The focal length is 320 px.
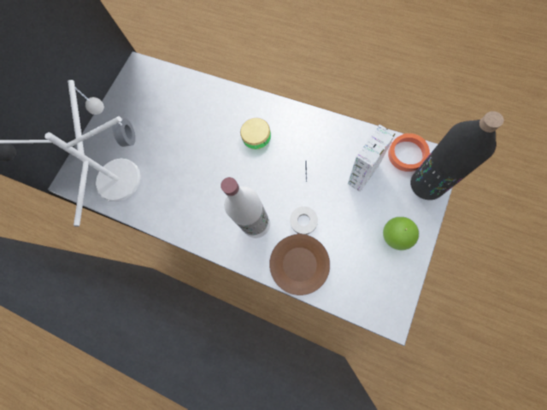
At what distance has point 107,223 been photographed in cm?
184.0

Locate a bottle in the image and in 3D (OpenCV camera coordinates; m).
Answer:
(456, 156), at (0.341, -0.090, 0.602)

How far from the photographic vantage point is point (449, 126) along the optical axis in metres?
1.784

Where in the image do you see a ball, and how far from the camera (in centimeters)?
[94,106], 84.3 centimeters

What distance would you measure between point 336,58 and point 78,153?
1.685 meters

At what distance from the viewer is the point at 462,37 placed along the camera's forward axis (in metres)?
1.935

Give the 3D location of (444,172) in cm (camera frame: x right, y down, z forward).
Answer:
(35.3, -6.6, 66.6)

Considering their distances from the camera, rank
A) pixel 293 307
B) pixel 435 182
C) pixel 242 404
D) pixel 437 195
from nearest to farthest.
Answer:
pixel 242 404 → pixel 435 182 → pixel 437 195 → pixel 293 307

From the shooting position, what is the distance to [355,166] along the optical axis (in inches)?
28.75

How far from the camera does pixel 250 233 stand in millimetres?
781

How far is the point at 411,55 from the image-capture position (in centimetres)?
193.7

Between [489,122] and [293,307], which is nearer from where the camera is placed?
[489,122]

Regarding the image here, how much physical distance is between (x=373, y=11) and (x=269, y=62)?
744 millimetres

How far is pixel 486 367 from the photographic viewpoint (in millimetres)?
1445

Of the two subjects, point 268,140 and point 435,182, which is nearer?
point 435,182

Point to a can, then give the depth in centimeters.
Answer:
(255,133), 88.5 centimeters

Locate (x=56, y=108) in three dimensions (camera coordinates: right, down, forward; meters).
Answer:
(-0.591, -0.264, 0.882)

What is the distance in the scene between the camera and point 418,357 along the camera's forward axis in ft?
4.871

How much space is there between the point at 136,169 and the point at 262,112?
0.397 meters

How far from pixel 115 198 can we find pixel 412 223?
77.4 cm
